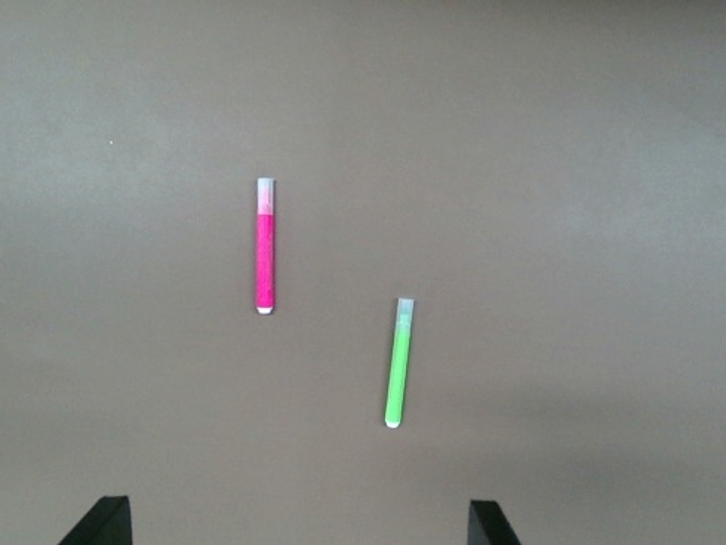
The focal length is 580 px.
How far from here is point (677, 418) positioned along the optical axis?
600 millimetres

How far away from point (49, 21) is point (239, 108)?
0.656 ft

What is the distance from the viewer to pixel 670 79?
0.585 meters

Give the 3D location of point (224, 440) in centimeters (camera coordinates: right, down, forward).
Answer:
(-14.3, 17.4, 57.9)

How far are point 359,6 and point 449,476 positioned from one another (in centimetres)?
48.0

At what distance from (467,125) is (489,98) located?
3.4 cm

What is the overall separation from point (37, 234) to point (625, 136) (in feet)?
1.952

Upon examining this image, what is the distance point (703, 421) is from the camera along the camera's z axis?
23.70 inches

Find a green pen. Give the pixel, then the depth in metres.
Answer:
(399, 362), 0.576 metres

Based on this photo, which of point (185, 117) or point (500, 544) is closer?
point (500, 544)

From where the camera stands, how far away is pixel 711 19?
58.4cm

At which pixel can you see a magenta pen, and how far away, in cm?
(264, 245), 56.4 cm

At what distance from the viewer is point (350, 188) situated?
57.5cm

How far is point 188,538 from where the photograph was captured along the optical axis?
0.582 metres

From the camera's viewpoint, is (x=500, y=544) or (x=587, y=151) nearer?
(x=500, y=544)

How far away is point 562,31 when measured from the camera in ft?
1.897

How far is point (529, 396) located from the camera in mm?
592

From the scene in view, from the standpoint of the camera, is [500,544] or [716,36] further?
[716,36]

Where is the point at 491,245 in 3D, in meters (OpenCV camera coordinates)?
(0.128, -0.027, 0.584)
